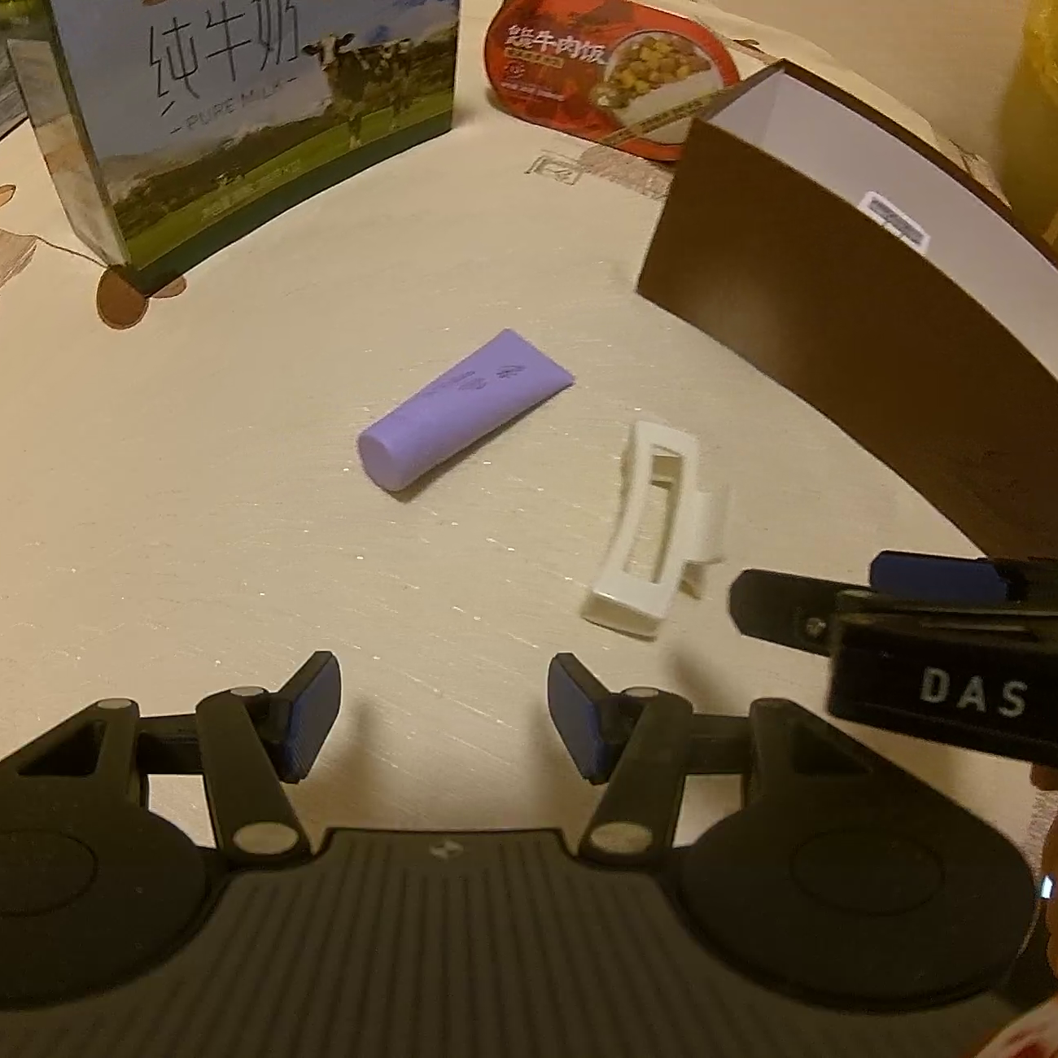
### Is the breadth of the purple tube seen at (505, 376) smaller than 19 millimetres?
no

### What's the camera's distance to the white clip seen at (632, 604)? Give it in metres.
0.209 metres

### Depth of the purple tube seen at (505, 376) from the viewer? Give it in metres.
0.269 metres

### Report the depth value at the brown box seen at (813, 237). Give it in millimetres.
220 millimetres

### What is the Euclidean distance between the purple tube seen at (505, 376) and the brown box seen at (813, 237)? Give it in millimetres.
164 millimetres

